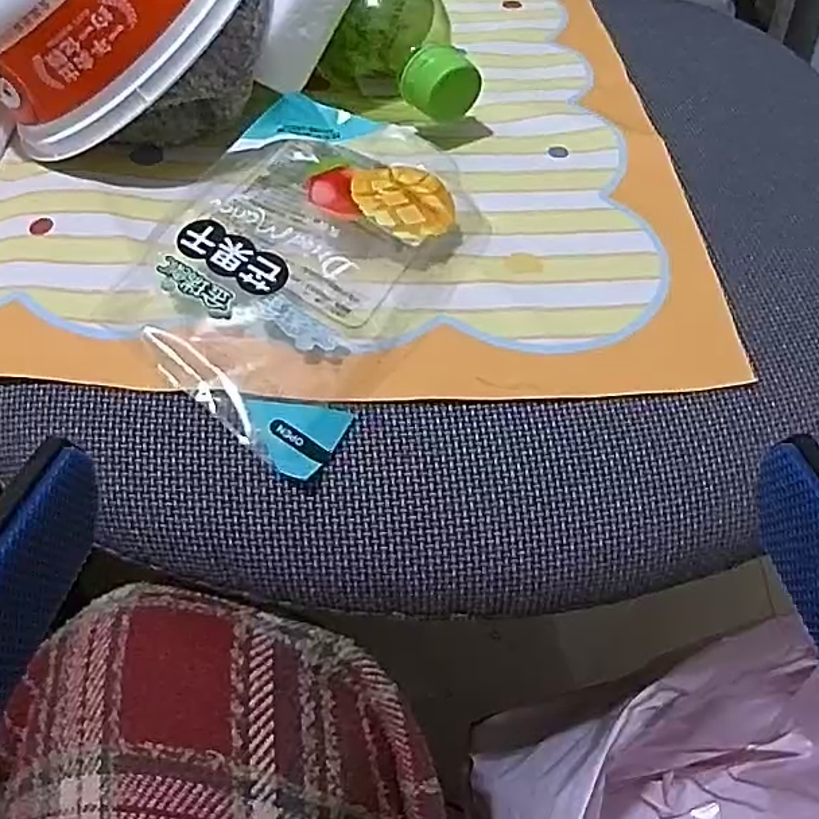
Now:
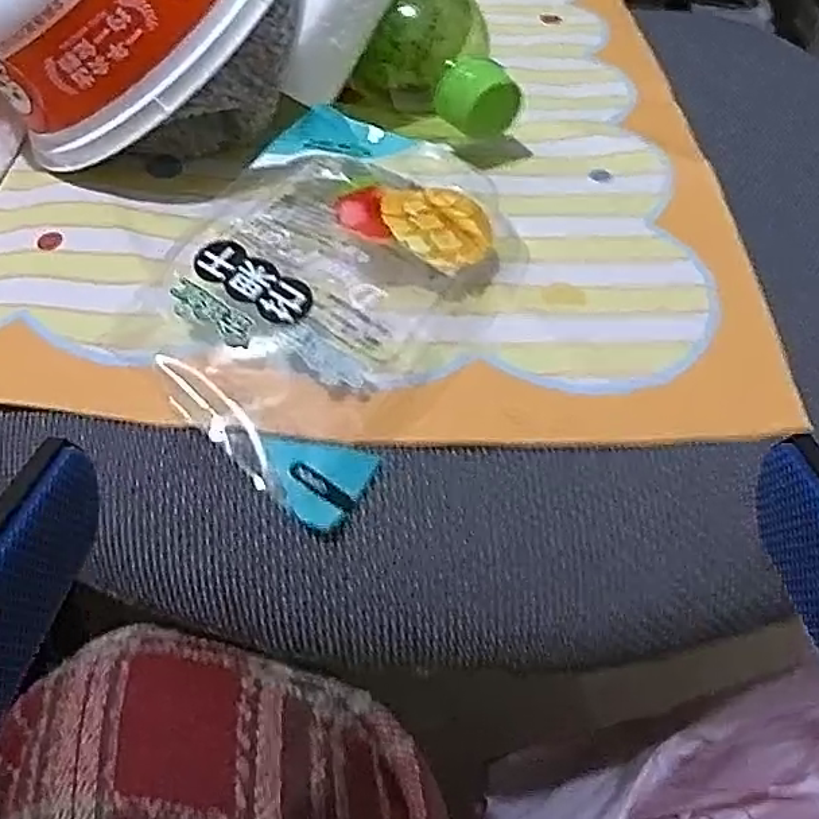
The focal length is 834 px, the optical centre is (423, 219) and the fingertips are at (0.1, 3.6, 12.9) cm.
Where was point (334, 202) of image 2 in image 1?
[306, 182]
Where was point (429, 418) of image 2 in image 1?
[398, 378]
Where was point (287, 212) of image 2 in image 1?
[263, 192]
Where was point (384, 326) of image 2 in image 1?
[355, 295]
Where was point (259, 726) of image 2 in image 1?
[251, 671]
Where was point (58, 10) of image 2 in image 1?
[44, 10]
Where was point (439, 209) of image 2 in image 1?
[404, 186]
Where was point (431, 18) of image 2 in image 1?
[395, 7]
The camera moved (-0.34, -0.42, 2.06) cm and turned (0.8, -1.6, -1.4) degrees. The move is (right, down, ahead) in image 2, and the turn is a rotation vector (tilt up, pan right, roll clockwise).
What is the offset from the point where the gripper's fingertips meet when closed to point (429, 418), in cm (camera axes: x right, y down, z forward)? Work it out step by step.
In image 1: (398, 378)
Lens distortion: small
Without the rotation = (398, 378) rotated by (-0.8, 1.6, 1.4) degrees = (417, 390)
Parallax in y = 390 - 418 = -28 px
Pixels from centre = 390 - 219 = 171 px
Depth = (focal length * move down - pixels from centre * move ahead) / parallax = (834 * (-0.42) - 171 * 2.06) / (-28) = (-350.28 - 352.26) / (-28) = -702.54 / (-28) = 25.1 cm
Right of the camera = (x - centre x) * depth / focal length = (429 - 423) * 25.1 / 834 = 0.2 cm
Down from the camera = (y - centre y) * depth / focal length = (418 - 219) * 25.1 / 834 = 6.0 cm
Offset = (right, down, depth) - fingertips = (0.2, 6.0, 25.1) - (0.1, 3.6, 12.9) = (0.1, 2.4, 12.2) cm
If I closed now, would that point be between the fingertips? no
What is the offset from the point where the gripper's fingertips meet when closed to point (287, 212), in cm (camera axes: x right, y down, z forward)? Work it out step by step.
In image 1: (263, 192)
Lens distortion: too large to triangulate
Estimated depth ≈ 28.2 cm
Right of the camera = (x - centre x) * depth / focal length = (287 - 423) * 28.2 / 834 = -4.6 cm
Down from the camera = (y - centre y) * depth / focal length = (212 - 219) * 28.2 / 834 = -0.2 cm
Offset = (right, down, depth) - fingertips = (-4.6, -0.2, 28.2) - (0.1, 3.6, 12.9) = (-4.7, -3.8, 15.3) cm
If I closed now, would that point be between the fingertips? no
